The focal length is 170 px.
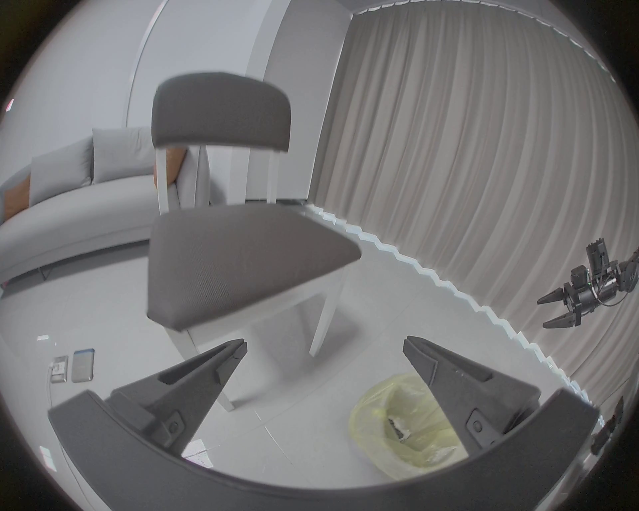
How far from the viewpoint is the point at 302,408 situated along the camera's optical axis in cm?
40.6

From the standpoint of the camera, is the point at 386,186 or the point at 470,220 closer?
the point at 470,220

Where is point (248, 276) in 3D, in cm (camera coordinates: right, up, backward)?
(-9.1, -2.4, -20.9)

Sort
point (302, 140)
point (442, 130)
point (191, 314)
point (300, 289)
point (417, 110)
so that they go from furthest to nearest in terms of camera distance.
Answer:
point (302, 140) > point (417, 110) > point (442, 130) > point (300, 289) > point (191, 314)

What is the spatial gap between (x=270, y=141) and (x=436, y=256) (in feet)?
4.726

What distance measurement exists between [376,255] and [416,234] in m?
0.399

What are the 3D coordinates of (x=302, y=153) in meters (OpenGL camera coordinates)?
(-0.211, 1.235, -1.856)

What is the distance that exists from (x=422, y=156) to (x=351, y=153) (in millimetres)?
735

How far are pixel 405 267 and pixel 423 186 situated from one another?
69.3 centimetres

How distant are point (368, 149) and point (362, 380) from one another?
1783 millimetres

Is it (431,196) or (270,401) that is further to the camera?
(431,196)

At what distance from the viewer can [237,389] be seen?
40.7 cm

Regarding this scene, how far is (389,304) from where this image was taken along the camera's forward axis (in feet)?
2.960

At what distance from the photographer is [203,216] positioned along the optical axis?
33.1 centimetres

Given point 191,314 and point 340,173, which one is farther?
point 340,173

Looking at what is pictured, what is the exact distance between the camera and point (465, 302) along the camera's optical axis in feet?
3.534

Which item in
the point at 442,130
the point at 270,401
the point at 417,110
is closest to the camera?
the point at 270,401

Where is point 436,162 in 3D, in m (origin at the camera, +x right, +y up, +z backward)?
(0.902, 0.740, -1.087)

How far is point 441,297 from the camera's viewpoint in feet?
3.482

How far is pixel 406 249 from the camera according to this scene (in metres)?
1.447

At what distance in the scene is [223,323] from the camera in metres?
0.212

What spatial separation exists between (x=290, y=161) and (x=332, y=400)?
209.9 cm

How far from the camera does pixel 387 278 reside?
1.137m
